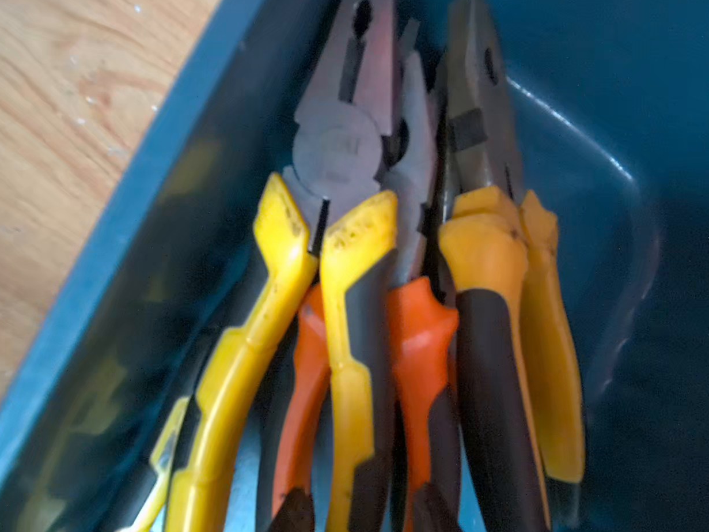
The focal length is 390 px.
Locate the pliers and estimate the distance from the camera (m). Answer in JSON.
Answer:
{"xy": [346, 146], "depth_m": 0.096}

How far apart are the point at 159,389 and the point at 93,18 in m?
0.10

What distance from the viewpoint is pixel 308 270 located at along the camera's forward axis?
0.297ft

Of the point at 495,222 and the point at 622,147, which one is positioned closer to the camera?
the point at 495,222

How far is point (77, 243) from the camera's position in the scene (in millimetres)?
119

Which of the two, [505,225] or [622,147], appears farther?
[622,147]

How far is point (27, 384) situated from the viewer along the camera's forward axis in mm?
62

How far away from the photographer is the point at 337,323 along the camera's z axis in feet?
0.28

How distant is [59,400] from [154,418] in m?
0.05

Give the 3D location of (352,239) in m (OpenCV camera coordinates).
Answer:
(0.000, -0.005, 0.087)

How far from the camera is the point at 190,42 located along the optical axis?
0.415ft

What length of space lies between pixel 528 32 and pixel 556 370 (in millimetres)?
101

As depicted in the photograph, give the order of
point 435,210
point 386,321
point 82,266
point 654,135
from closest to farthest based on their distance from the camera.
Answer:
point 82,266
point 386,321
point 435,210
point 654,135

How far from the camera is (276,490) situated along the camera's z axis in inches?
3.72

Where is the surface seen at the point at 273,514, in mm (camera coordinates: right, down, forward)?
(-20, 58, 94)

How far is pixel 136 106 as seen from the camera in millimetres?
123

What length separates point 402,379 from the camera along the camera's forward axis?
9.6cm

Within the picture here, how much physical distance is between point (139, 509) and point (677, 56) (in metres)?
0.19
